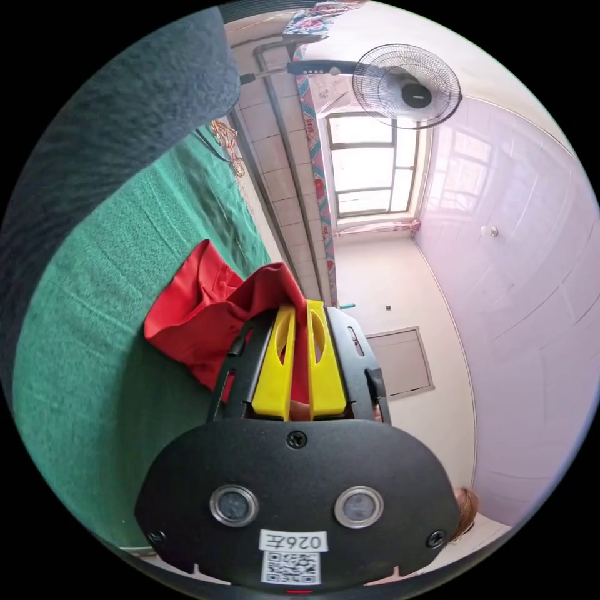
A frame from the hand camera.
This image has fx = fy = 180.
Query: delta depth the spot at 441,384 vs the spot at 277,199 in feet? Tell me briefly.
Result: I'd say 4.6 ft.
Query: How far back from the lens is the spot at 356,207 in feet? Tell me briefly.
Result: Roughly 14.0 ft from the viewpoint.
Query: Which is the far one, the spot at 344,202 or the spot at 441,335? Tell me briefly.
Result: The spot at 344,202 sits farther back.
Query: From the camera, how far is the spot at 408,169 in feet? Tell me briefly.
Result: About 10.2 ft.
